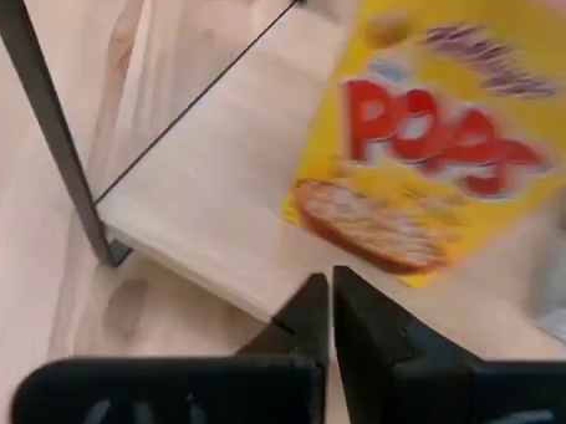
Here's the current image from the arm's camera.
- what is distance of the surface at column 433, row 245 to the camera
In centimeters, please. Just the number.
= 14.4
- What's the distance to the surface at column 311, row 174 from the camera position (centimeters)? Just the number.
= 14.4
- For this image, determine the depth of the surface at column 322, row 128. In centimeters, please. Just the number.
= 12.5
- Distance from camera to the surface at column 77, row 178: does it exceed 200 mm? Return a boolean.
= False
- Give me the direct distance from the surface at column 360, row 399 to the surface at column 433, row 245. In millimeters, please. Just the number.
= 80
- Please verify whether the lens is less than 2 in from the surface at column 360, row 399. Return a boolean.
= False
